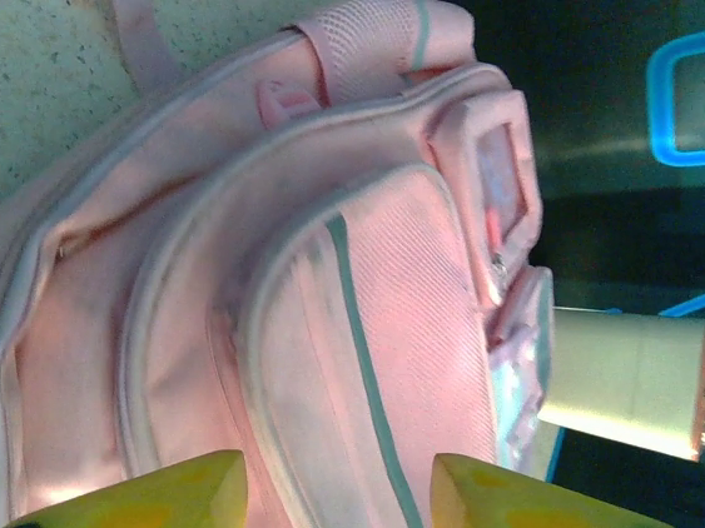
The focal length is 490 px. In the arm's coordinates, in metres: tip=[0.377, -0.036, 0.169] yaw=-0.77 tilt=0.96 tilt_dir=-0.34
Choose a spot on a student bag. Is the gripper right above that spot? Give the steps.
Student bag: pixel (420, 325)
Going straight down, the gripper lands at: (133, 397)
Error right in the picture: about 0.120 m
Error up in the picture: about 0.007 m
Picture right, in the arm's axes = (cos(yaw), sin(yaw)) = (cos(-0.77), sin(-0.77)) = (0.718, -0.696)
Picture up, in the arm's axes = (-sin(yaw), cos(yaw)) = (0.696, 0.718)
Move = error right * picture right + error up * picture up = 0.120 * (0.718, -0.696) + 0.007 * (0.696, 0.718) = (0.091, -0.078) m
New position = tip + move = (0.377, -0.036) + (0.091, -0.078) = (0.468, -0.114) m
Distance to move = sqrt(0.091^2 + (-0.078)^2) = 0.120 m
Lined up (within 0.02 m)? 0.120 >= 0.02, so no
